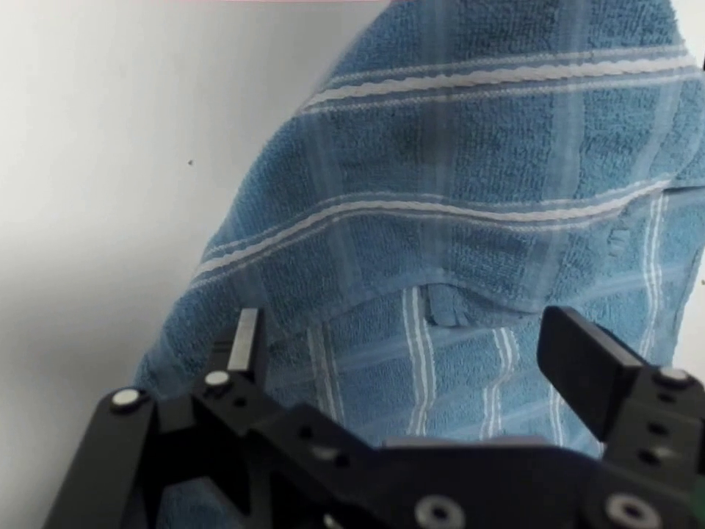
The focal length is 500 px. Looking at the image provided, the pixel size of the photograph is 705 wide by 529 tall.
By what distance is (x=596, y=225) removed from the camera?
249 millimetres

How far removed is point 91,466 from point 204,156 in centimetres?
15.3

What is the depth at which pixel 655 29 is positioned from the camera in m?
0.223

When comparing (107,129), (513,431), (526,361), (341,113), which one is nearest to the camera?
(107,129)

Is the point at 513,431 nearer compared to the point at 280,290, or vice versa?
the point at 280,290

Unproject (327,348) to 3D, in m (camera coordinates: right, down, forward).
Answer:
(-0.015, 0.047, 0.279)

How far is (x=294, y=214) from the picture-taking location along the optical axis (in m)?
0.231

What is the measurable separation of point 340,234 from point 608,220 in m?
0.126

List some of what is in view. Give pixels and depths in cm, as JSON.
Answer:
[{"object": "towel", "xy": [499, 148], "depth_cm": 22.3}]

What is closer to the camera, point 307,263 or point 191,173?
point 191,173

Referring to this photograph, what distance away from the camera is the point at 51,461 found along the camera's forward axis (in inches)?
9.58

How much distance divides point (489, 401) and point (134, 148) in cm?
27.1

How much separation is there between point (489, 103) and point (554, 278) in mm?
94

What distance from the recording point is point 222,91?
0.203 meters

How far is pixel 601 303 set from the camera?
0.348 meters

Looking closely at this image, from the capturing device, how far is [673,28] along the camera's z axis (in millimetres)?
227

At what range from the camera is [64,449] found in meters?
0.243

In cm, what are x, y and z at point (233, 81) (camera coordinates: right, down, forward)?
(-4.9, -7.5, 20.3)
